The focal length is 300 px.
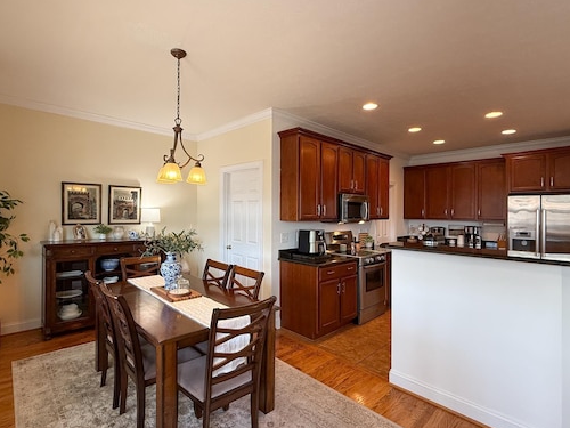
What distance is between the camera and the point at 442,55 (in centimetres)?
245

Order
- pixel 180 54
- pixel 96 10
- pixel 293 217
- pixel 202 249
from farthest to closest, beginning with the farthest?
1. pixel 202 249
2. pixel 293 217
3. pixel 180 54
4. pixel 96 10

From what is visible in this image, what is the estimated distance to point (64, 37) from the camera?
208 cm

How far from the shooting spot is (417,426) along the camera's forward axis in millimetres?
2144

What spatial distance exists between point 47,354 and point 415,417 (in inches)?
132

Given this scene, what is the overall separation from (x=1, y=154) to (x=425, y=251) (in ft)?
14.6

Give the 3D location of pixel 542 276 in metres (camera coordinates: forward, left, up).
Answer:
(2.00, -1.59, -0.39)

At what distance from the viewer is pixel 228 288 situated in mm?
2786

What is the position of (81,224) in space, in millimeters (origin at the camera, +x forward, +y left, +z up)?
(3717, 2675, -134)

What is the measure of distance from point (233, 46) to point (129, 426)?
2800 mm

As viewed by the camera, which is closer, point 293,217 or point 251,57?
point 251,57

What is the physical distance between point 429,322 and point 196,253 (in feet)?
11.6

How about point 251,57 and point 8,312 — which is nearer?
point 251,57

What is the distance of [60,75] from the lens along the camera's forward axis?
2.69 m

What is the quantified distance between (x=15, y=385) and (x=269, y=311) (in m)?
2.31

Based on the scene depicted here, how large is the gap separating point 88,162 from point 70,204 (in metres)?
0.60

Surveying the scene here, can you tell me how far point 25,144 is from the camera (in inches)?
130

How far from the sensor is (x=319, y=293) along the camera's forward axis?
3465 millimetres

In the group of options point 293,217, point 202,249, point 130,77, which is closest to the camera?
point 130,77

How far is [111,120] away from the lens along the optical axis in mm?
3921

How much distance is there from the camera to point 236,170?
4.25m

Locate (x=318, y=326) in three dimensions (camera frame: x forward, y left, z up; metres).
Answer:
(3.45, -0.36, -1.29)

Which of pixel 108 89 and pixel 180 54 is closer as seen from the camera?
pixel 180 54
